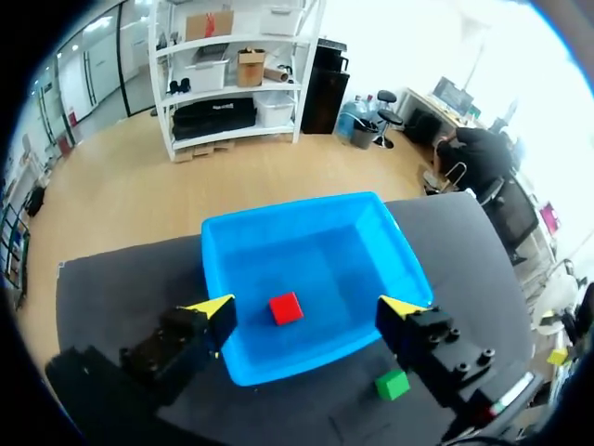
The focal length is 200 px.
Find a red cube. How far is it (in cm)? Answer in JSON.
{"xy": [284, 308], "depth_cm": 19.2}
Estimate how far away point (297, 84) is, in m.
1.192
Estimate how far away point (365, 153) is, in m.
1.787
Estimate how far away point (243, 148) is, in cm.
150.7
